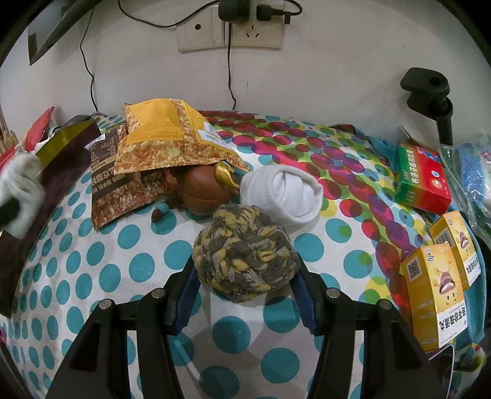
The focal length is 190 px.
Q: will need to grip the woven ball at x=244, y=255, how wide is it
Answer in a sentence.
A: From the image, the width of the woven ball at x=244, y=255 is estimated at 49 millimeters.
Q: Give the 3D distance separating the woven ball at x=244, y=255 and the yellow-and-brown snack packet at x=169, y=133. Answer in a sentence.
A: The segment joining the woven ball at x=244, y=255 and the yellow-and-brown snack packet at x=169, y=133 has a length of 103 millimeters.
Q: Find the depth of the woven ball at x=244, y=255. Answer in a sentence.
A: The depth of the woven ball at x=244, y=255 is 82 millimeters.
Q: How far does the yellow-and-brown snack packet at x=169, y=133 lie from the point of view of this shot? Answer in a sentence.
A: Along the camera's viewing axis, the yellow-and-brown snack packet at x=169, y=133 is 123 millimeters out.
